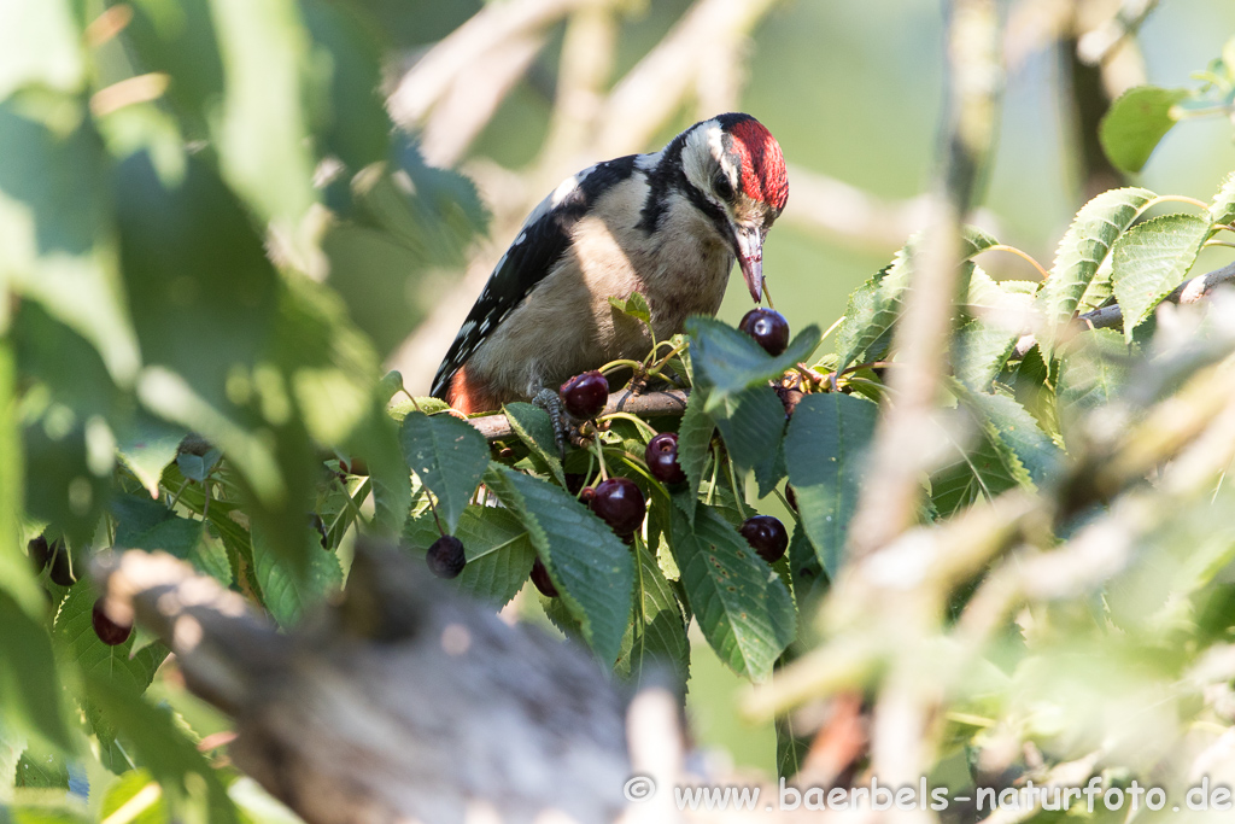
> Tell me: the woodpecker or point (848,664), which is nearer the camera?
point (848,664)
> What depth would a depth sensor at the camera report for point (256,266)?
21.5 cm
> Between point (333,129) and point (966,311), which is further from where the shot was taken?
point (966,311)
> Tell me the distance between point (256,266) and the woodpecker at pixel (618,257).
27.7 cm
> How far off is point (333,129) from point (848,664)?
10.2 cm
